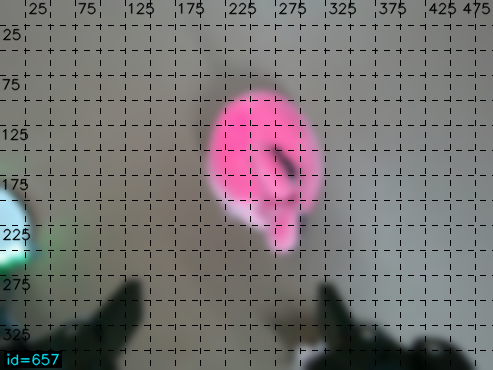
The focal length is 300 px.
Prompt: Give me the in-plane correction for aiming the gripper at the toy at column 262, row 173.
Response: 2 centimetres right and 7 centimetres up in the gripper's frame.

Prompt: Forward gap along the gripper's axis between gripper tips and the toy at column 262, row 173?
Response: 12 centimetres.

